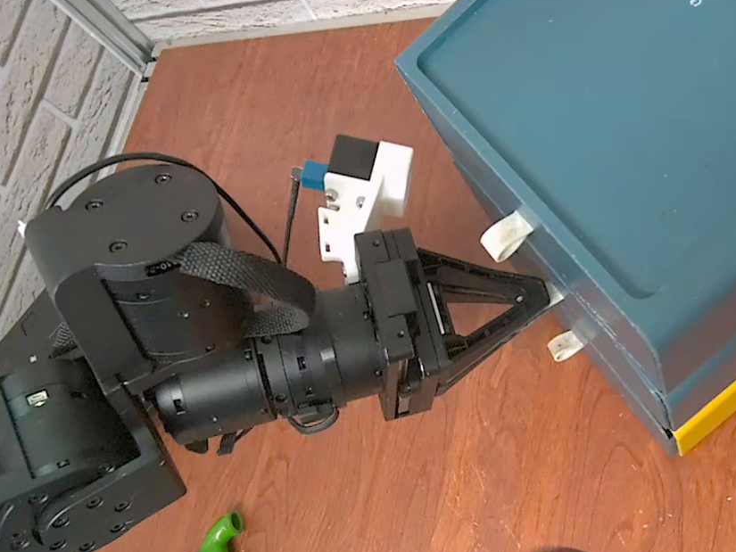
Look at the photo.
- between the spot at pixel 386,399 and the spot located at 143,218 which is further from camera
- The spot at pixel 386,399
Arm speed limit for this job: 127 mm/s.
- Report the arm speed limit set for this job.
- 127 mm/s
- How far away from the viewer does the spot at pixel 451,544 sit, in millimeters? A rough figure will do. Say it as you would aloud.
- Four hundred fourteen millimetres
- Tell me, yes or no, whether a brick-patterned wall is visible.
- Yes, a brick-patterned wall is visible.
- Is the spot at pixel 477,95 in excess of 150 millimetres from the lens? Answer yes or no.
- Yes
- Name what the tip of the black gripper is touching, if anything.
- A white tab on the blue box
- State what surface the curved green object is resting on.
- The curved green object is on the brown wood-grain surface.
